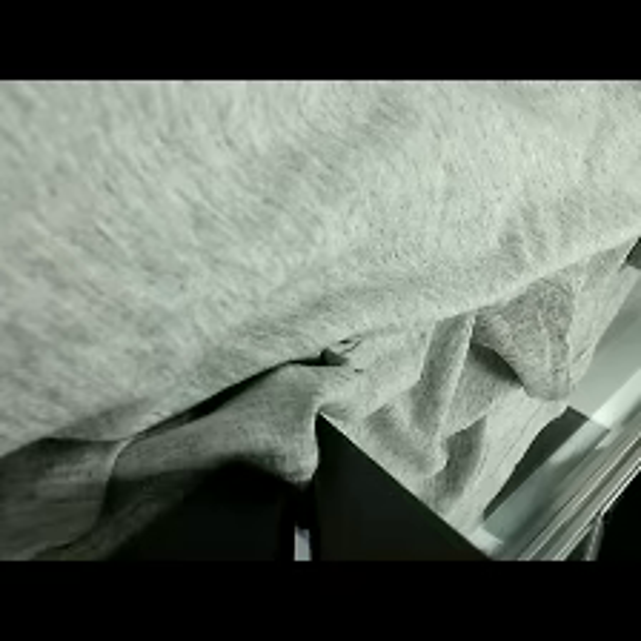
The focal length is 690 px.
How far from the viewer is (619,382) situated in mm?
490

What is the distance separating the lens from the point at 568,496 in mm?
508

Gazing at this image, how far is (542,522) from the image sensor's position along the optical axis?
0.488 m

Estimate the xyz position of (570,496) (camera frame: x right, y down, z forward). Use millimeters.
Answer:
(203, 123, 512)

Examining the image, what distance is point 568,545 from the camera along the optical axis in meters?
0.503

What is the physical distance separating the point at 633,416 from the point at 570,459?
111 mm

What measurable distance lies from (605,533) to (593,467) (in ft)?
0.226

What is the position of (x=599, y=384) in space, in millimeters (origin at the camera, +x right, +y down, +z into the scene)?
(204, 36, 467)

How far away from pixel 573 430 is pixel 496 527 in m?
0.093

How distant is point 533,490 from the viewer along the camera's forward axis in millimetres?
450

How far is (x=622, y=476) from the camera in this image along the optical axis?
1.804 feet

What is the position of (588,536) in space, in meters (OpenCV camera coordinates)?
(0.224, 0.159, 0.532)

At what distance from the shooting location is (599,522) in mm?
534

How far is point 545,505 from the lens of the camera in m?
0.479

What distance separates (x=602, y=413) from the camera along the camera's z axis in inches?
19.36
